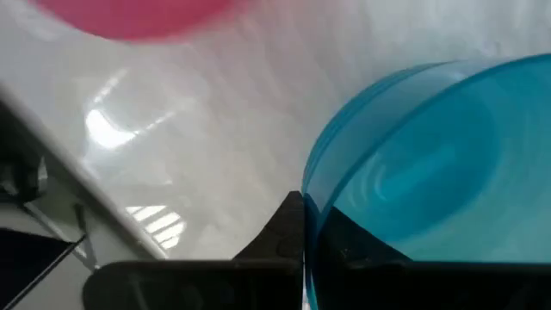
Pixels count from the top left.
Query: Which is the more faraway one, the surface at <143, 143> or the surface at <343, 114>?
Result: surface at <143, 143>
Query: What distance is the surface at <417, 142> from the camera at, in meters? Just the number.
Result: 0.128
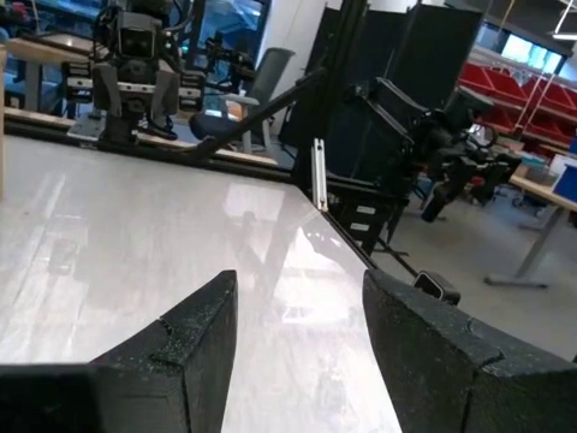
Query: Which is the more faraway one, the surface at <83, 279> or the surface at <137, 239>?
Result: surface at <137, 239>
Query: What distance is the surface at <470, 215> from the camera at, in meters? Just the number.
Result: 4.593
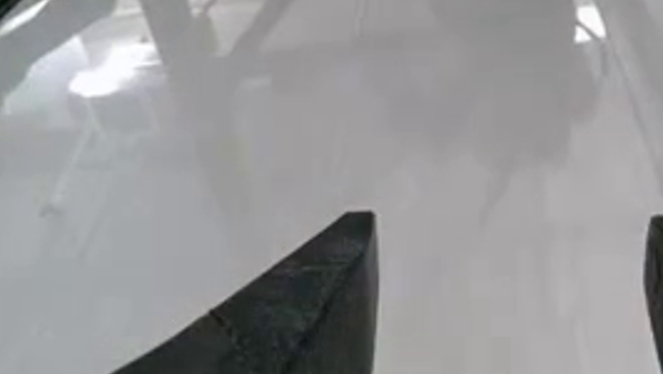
Query: Which is the more faraway one, the surface at <325, 347> or the surface at <173, 188>?
Result: surface at <173, 188>
Query: What distance is the surface at <90, 138> from the camera at, in meters? Just the number.
Result: 0.418
